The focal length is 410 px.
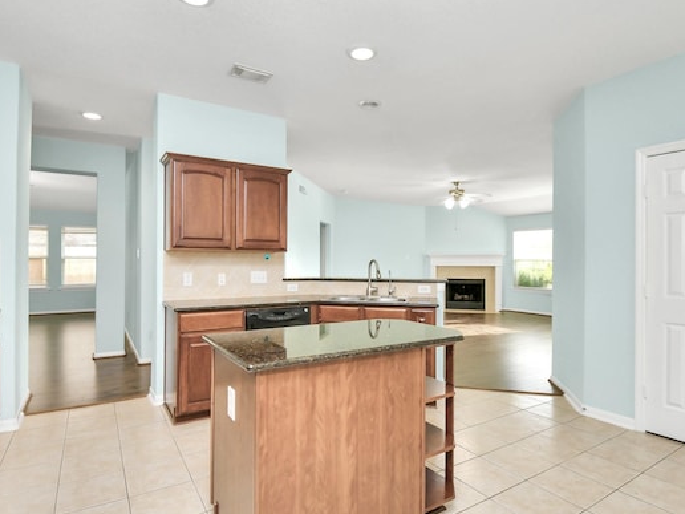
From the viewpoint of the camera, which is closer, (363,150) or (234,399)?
(234,399)

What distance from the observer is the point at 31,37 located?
8.63ft

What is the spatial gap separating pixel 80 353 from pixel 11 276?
289 centimetres

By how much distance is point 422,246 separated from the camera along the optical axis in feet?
32.8

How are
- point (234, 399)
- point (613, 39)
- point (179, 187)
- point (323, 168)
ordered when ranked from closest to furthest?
point (234, 399)
point (613, 39)
point (179, 187)
point (323, 168)

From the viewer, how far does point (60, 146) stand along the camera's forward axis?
15.6ft

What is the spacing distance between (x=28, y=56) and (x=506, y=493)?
417cm

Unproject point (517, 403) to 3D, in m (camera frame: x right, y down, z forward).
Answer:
(1.57, 1.32, 3.71)

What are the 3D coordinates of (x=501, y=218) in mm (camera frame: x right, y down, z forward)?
(4015, -972, 10427)

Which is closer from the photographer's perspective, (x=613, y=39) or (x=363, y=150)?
(x=613, y=39)

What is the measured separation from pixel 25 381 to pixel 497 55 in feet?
15.1

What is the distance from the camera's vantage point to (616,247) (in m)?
3.27

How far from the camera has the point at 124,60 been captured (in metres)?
2.92

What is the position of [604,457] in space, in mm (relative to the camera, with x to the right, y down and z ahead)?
(1700, 1302, 2683)

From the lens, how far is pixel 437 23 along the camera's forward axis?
2.50 meters

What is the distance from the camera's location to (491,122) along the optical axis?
4342 mm

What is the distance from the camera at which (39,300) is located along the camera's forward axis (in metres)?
9.22

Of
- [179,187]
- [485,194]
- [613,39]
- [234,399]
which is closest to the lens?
[234,399]

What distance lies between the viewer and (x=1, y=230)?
9.67ft

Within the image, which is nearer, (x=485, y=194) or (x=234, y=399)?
(x=234, y=399)

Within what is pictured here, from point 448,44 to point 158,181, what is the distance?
102 inches

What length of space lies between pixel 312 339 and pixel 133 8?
2146 mm

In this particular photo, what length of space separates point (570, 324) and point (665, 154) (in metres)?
1.60
